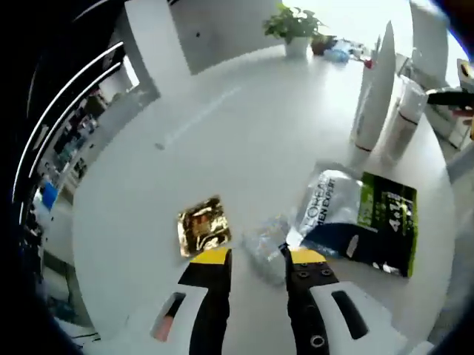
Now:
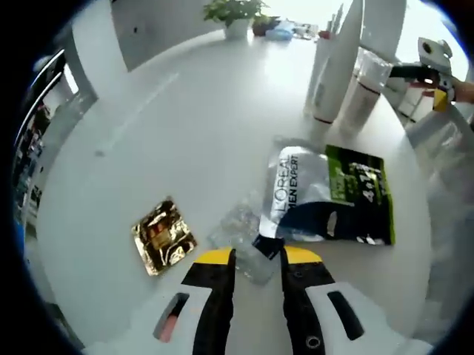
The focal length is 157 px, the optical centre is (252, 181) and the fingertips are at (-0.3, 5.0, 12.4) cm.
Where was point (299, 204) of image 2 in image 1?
[326, 223]
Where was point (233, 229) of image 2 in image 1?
[266, 233]
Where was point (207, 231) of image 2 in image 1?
[243, 230]
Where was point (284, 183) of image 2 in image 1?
[317, 202]
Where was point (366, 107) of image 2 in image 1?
[404, 138]
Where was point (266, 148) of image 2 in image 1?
[309, 169]
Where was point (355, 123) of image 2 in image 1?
[394, 153]
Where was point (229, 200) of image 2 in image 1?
[269, 209]
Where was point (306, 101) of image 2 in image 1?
[353, 127]
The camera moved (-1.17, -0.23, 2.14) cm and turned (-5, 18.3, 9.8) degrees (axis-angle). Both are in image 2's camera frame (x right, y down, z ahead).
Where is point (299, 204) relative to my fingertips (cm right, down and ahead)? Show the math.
Same point in image 1: (326, 223)
Lens distortion: too large to triangulate
Depth by eye: about 13.6 cm
Right of the camera: about 4.3 cm
Down from the camera: about 2.0 cm
Offset = (right, down, depth) - fingertips = (4.3, 2.0, 13.6) - (-0.3, 5.0, 12.4) = (4.6, -3.0, 1.2) cm
Between the fingers? no
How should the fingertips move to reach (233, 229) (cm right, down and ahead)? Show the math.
Same point in image 1: (266, 233)
Lens distortion: too large to triangulate
Depth by eye: about 13.1 cm
Right of the camera = (x - centre x) * depth / focal length = (233 - 252) * 13.1 / 157 = -1.6 cm
Down from the camera = (y - centre y) * depth / focal length = (229 - 181) * 13.1 / 157 = 4.0 cm
Offset = (right, down, depth) - fingertips = (-1.6, 4.0, 13.1) - (-0.3, 5.0, 12.4) = (-1.3, -1.0, 0.7) cm
Between the fingers? maybe
